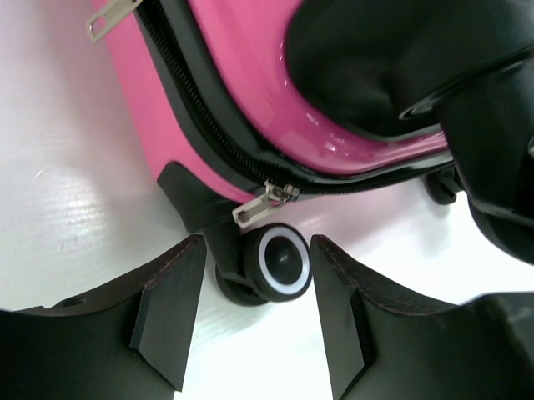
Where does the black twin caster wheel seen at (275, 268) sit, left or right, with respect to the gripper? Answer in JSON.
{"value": "right"}
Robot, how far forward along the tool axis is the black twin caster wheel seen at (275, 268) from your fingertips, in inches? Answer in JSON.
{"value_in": 0.8}
